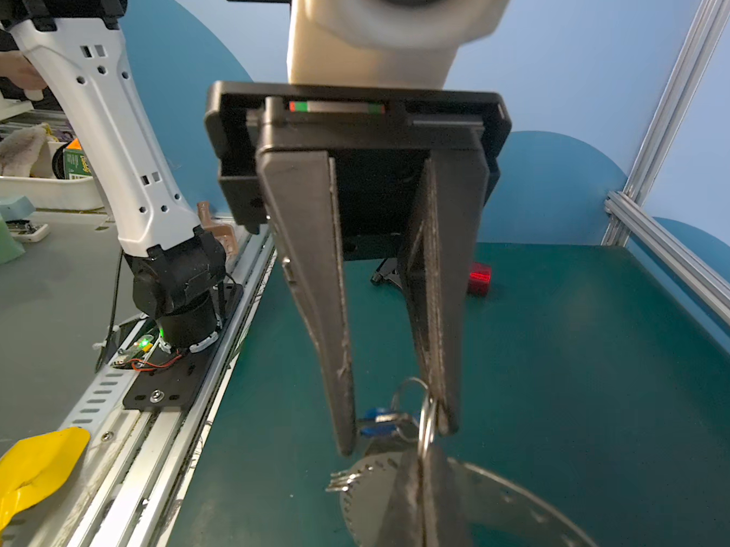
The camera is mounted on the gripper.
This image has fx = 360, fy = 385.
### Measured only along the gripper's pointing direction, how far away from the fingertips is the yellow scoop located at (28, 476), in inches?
5.6 inches from the fingertips.

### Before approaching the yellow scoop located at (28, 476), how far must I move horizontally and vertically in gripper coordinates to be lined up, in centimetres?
It's 33.8 centimetres to the left and 21.1 centimetres down in the gripper's frame.

